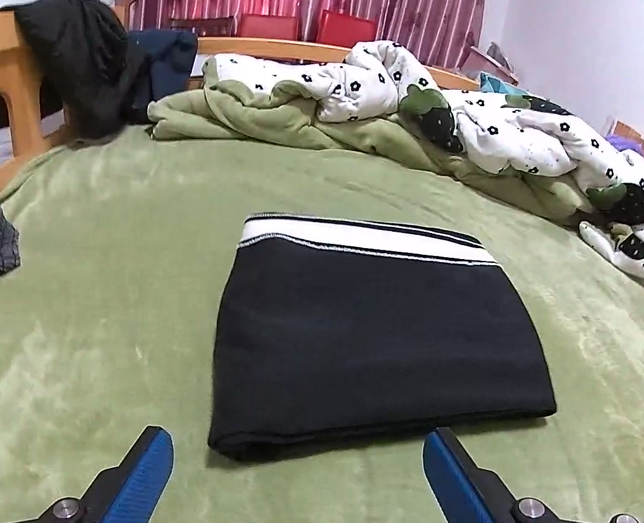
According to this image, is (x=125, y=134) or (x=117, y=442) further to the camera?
(x=125, y=134)

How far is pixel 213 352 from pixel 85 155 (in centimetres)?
69.9

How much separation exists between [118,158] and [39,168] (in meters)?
0.185

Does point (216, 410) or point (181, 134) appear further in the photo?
point (181, 134)

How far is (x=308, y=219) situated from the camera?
441 millimetres

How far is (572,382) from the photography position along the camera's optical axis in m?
0.368

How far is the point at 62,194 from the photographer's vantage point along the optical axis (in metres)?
0.562

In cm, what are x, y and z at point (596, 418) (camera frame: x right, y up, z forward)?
(33.0, -16.3, 32.4)

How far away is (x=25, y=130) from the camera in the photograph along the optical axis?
1.997ft

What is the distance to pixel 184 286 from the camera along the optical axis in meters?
0.393

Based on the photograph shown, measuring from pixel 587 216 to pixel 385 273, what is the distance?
2.615ft

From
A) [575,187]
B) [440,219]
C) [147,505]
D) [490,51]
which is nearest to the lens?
[147,505]

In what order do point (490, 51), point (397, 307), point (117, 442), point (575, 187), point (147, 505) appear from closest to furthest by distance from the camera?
point (147, 505), point (117, 442), point (397, 307), point (575, 187), point (490, 51)

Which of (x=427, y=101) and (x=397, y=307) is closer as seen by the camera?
(x=397, y=307)

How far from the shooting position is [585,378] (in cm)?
37.8

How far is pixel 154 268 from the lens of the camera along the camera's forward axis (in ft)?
1.356

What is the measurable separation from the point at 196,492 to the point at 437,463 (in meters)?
0.191

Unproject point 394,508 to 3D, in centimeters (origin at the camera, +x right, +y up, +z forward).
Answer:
(5.6, -17.4, 22.3)

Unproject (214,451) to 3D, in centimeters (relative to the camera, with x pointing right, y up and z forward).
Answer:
(-7.9, -13.6, 23.9)

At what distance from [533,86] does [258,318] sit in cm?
246.8

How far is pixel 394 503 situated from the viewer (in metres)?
0.227

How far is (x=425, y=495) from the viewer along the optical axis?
235 mm

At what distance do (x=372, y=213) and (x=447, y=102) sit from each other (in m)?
0.468
